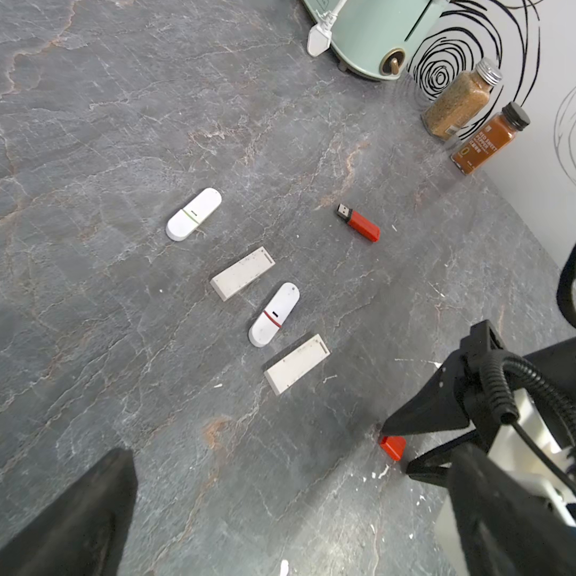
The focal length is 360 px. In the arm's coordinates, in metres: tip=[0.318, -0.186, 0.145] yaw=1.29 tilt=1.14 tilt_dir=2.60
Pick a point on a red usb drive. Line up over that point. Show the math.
Red usb drive: pixel (366, 228)
Where the gripper would land: (167, 492)
Offset right in the picture: about 0.165 m
Offset up in the picture: about 0.229 m
Picture right, in the arm's axes = (cos(yaw), sin(yaw)) = (cos(1.29), sin(1.29)) = (0.277, 0.961)
Picture up, in the arm's axes = (-sin(yaw), cos(yaw)) = (-0.961, 0.277)
Move = offset right * picture right + offset up * picture up = 0.165 * (0.277, 0.961) + 0.229 * (-0.961, 0.277) = (-0.174, 0.222) m
Goal = tip + move = (0.318, -0.186) + (-0.174, 0.222) = (0.144, 0.036) m
Distance to move = sqrt((-0.174)^2 + 0.222^2) = 0.282 m
Lined up before the move (within 0.02 m)? 0.282 >= 0.02, so no
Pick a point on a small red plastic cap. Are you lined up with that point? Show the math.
Small red plastic cap: pixel (391, 444)
Where the gripper would land: (167, 492)
Offset right in the picture: about 0.162 m
Offset up in the picture: about 0.032 m
Picture right, in the arm's axes = (cos(yaw), sin(yaw)) = (cos(1.29), sin(1.29)) = (0.277, 0.961)
Picture up, in the arm's axes = (-sin(yaw), cos(yaw)) = (-0.961, 0.277)
Move = offset right * picture right + offset up * picture up = 0.162 * (0.277, 0.961) + 0.032 * (-0.961, 0.277) = (0.014, 0.165) m
Goal = tip + move = (0.318, -0.186) + (0.014, 0.165) = (0.332, -0.021) m
Distance to move = sqrt(0.014^2 + 0.165^2) = 0.166 m
Lined up (within 0.02 m)? 0.166 >= 0.02, so no
